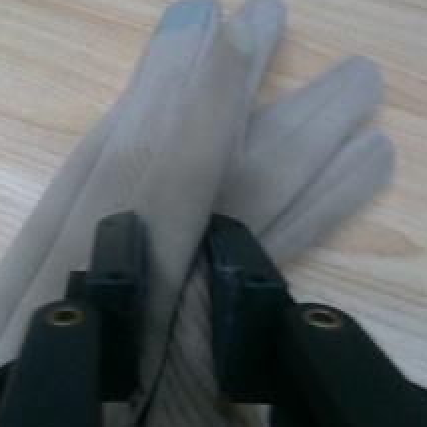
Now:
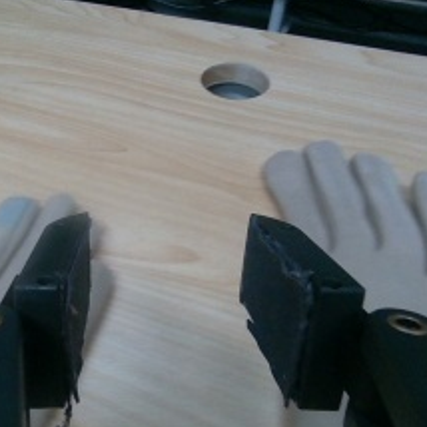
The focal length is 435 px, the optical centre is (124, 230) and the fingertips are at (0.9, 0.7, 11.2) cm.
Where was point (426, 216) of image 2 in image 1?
out of view
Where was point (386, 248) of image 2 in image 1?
out of view
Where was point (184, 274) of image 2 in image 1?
[396, 280]
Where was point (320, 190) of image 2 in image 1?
out of view
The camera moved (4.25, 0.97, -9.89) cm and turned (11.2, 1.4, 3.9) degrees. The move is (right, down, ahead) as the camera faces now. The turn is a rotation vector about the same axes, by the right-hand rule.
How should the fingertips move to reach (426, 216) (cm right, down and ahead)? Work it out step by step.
In image 1: out of view, so can't triangulate
Depth ≈ 20.6 cm
Right of the camera = (x - centre x) · depth / focal length = (426 - 124) · 20.6 / 435 = 14.3 cm
Down from the camera = (y - centre y) · depth / focal length = (216 - 230) · 20.6 / 435 = -0.7 cm
From the fingertips = (right, down, depth) - fingertips = (14.3, -0.7, 20.6) - (0.9, 0.7, 11.2) = (13.4, -1.4, 9.4) cm
Between the fingers? no
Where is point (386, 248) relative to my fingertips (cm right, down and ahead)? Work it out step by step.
In image 1: out of view, so can't triangulate
Depth ≈ 19.4 cm
Right of the camera = (x - centre x) · depth / focal length = (386 - 124) · 19.4 / 435 = 11.7 cm
Down from the camera = (y - centre y) · depth / focal length = (248 - 230) · 19.4 / 435 = 0.8 cm
From the fingertips = (right, down, depth) - fingertips = (11.7, 0.8, 19.4) - (0.9, 0.7, 11.2) = (10.8, 0.1, 8.2) cm
Between the fingers? no
